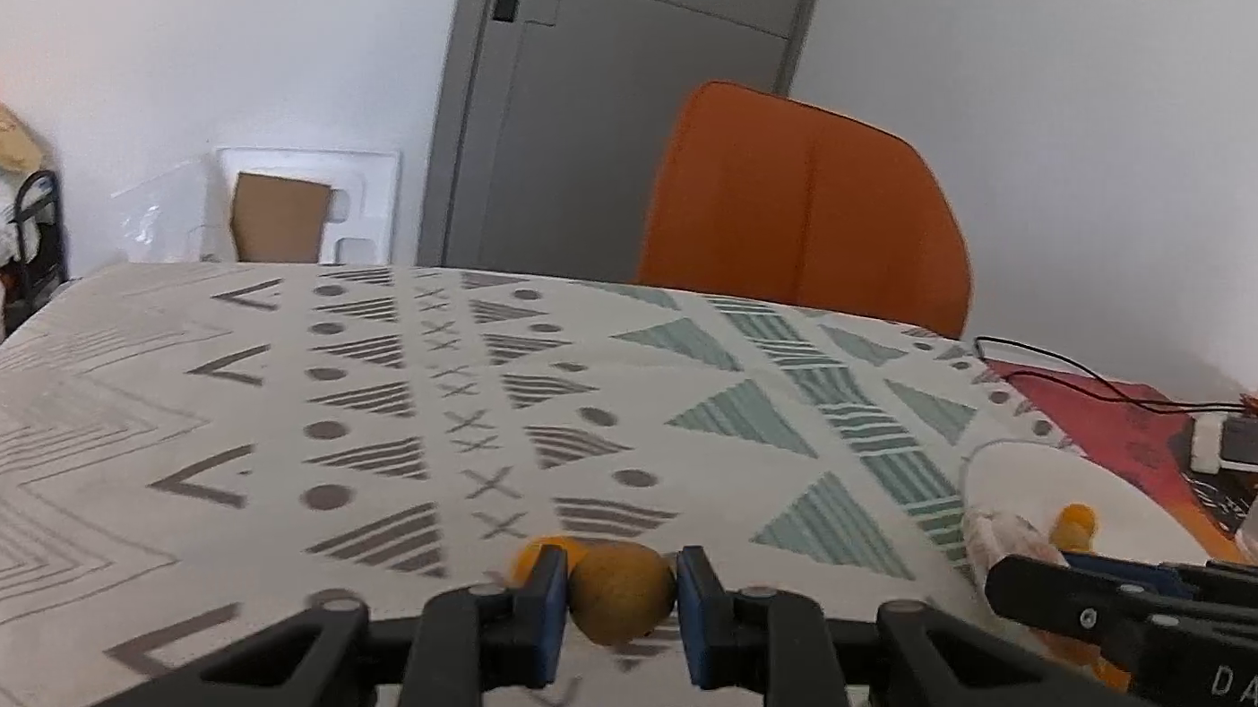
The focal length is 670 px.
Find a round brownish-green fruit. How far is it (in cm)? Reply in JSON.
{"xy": [620, 588], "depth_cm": 13.1}
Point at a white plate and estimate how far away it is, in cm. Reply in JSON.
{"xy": [1028, 478], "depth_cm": 31.6}
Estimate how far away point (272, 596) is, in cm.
18.4
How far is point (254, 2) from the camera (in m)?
1.123
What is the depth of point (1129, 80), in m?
0.718
